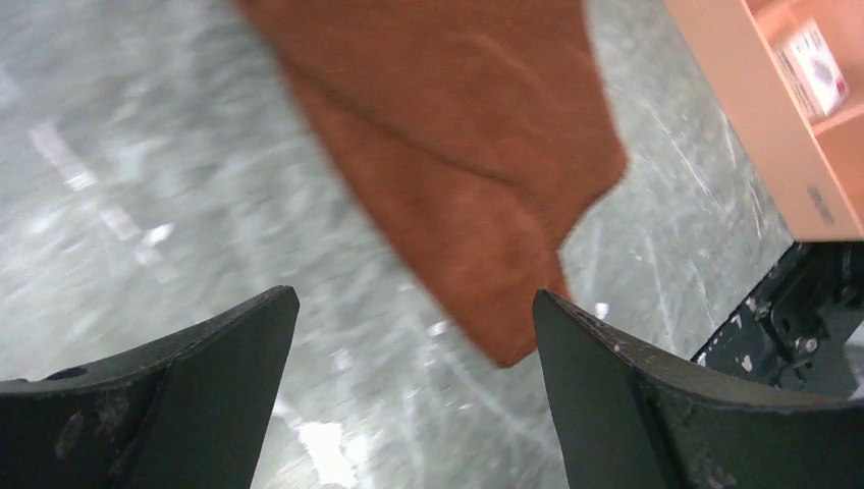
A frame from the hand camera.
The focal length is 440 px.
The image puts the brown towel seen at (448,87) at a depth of 9 inches.
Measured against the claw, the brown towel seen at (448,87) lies right.
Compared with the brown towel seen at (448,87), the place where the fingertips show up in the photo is lower.
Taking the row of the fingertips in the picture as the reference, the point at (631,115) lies above it.
